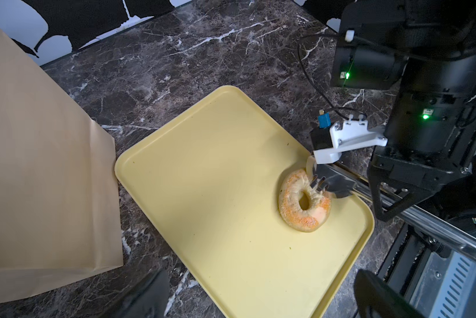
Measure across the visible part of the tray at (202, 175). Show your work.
Actual span ≈ 39.0 cm
Edge pixels: (179, 115), (329, 302)
Span in pixels = √((329 − 179)² + (302 − 115)²) = 240 px
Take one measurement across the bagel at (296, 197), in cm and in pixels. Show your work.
Actual span ≈ 8.8 cm
Edge pixels: (283, 182), (320, 225)
Span in pixels = √((320 − 283)² + (225 − 182)²) = 57 px
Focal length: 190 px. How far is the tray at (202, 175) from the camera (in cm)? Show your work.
Depth = focal length × actual span ÷ span in pixels = 190 × 39.0 ÷ 240 = 30.9 cm
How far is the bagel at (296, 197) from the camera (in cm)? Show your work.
Depth = focal length × actual span ÷ span in pixels = 190 × 8.8 ÷ 57 = 29.3 cm
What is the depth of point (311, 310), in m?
0.283
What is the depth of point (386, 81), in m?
0.188
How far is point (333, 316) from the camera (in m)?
0.293
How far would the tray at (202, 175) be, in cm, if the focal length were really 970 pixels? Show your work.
Depth = focal length × actual span ÷ span in pixels = 970 × 39.0 ÷ 240 = 157.6 cm
